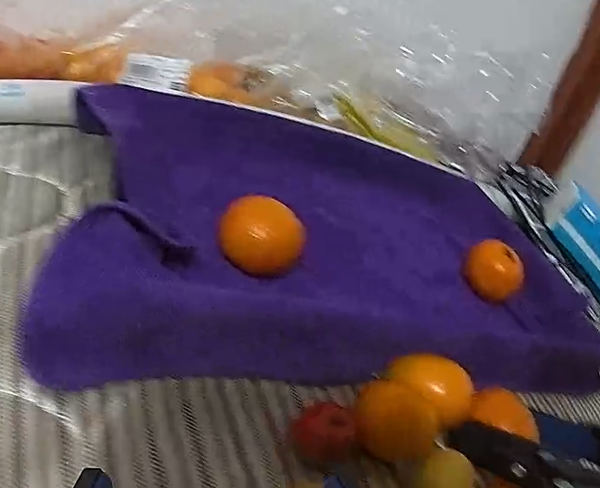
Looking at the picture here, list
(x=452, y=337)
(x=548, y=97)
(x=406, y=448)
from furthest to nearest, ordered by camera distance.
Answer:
(x=548, y=97) > (x=452, y=337) > (x=406, y=448)

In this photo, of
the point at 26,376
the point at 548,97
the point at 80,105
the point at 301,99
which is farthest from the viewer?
the point at 548,97

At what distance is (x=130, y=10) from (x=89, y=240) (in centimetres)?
30.6

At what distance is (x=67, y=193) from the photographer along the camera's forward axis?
236 mm

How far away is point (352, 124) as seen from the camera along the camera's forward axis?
1.381 feet

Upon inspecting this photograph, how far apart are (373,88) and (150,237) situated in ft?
1.10

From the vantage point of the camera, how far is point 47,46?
0.34 m

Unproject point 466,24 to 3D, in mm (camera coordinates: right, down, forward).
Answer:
(231, -306, 554)

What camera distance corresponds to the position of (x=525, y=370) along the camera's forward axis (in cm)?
24.6

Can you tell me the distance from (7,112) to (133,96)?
0.297 feet

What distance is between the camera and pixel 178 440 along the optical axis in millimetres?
145

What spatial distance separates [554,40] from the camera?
62.2 cm

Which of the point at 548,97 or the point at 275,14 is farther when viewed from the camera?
the point at 548,97

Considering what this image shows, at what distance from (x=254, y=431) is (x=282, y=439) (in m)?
0.01

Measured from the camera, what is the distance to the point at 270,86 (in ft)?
1.36

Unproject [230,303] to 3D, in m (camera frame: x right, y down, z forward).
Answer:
(-0.024, 0.021, 0.158)

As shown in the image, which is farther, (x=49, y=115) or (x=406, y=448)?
(x=49, y=115)

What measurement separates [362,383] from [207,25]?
34.6 centimetres

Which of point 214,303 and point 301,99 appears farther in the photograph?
point 301,99

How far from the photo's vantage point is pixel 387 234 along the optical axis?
0.33m

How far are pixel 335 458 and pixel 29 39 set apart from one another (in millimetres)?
406

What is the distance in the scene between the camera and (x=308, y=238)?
27.7 cm

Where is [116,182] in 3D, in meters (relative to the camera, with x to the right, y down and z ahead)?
(-0.086, -0.033, 0.212)
